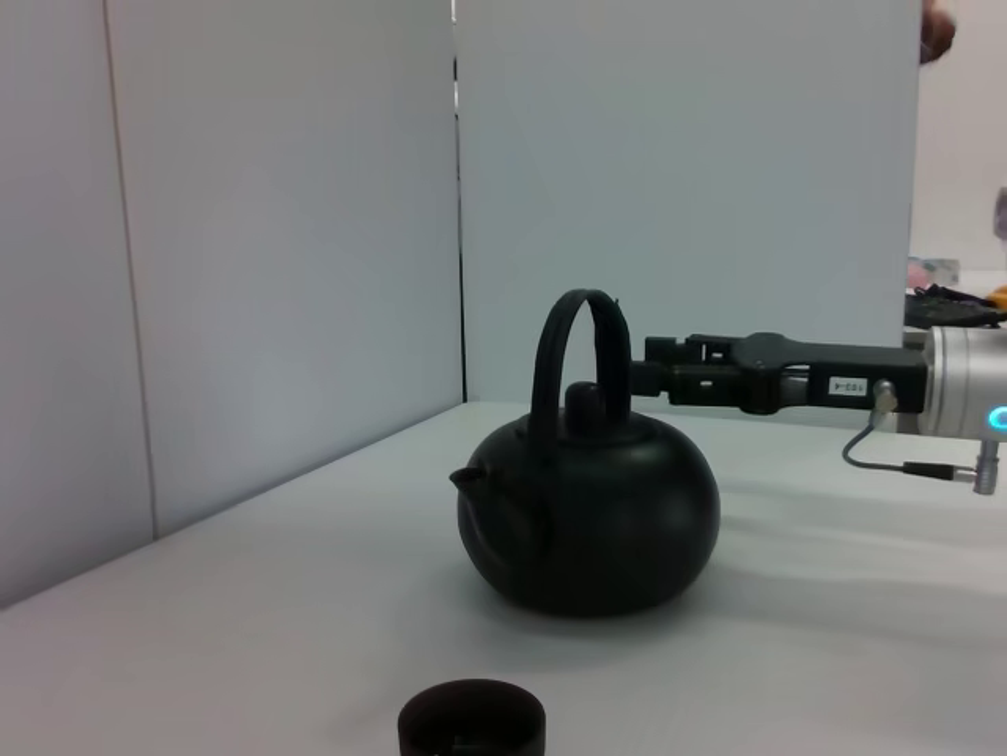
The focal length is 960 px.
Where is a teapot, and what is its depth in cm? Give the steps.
Pixel: (589, 503)
Edges: (461, 536), (661, 422)
Span in the image = √((661 − 461)² + (536 − 422)²) = 230 px
Actual span ≈ 11.8 cm
Depth = focal length × actual span / span in the image = 960 × 11.8 / 230 = 49.3 cm
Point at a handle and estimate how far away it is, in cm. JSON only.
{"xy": [614, 355], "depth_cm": 51.5}
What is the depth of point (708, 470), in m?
0.502
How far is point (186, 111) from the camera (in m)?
0.618
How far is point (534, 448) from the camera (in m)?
0.462
